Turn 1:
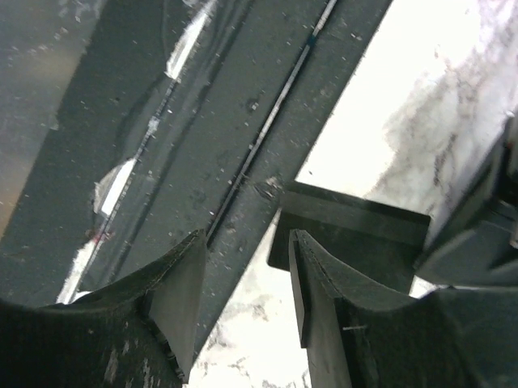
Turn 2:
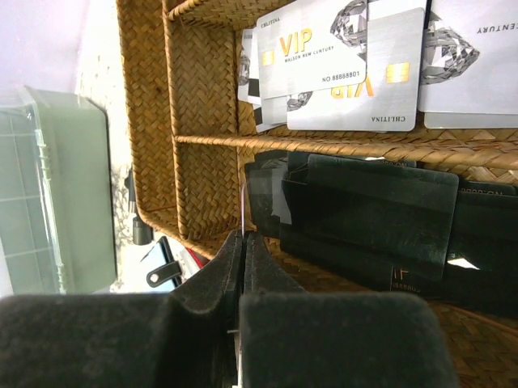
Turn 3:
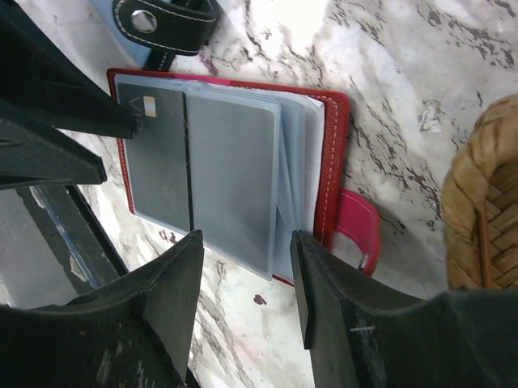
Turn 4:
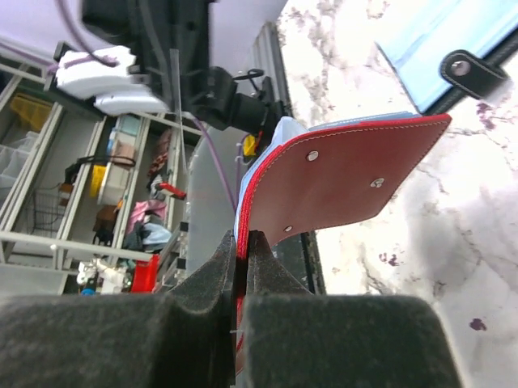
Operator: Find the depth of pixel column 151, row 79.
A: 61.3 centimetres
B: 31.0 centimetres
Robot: B
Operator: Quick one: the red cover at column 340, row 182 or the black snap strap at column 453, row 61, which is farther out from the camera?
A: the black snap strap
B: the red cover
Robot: A
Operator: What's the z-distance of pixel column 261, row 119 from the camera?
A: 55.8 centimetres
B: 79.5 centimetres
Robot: A
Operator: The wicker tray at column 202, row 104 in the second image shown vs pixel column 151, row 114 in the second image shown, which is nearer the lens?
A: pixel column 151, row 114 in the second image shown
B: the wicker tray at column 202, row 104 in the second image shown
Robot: B
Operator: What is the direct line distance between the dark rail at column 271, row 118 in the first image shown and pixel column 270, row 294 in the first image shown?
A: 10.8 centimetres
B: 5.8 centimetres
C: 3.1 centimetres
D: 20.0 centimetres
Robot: A
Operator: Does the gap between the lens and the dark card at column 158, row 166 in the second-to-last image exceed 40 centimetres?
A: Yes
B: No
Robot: B
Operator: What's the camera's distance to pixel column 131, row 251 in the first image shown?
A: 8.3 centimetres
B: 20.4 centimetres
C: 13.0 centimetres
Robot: B
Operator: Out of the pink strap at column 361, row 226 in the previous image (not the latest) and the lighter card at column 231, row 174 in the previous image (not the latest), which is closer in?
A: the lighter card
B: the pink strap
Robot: B
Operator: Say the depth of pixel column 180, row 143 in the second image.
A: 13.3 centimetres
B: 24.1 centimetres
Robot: B
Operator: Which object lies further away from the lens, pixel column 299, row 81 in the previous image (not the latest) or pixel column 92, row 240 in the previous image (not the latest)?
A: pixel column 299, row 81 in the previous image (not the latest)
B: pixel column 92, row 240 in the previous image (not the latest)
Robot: B
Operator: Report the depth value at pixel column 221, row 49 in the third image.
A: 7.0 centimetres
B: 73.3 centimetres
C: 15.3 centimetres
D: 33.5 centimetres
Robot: C
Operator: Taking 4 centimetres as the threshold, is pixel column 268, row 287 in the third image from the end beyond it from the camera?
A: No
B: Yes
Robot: B
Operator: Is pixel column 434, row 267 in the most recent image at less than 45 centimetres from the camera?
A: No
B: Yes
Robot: B
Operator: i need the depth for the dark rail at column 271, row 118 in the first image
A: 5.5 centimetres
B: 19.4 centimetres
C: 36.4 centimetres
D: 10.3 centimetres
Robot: B
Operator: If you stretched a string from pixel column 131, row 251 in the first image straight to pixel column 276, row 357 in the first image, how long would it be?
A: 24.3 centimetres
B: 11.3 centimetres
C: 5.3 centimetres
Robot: B
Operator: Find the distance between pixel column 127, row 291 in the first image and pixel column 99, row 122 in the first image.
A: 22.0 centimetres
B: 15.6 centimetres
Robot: B
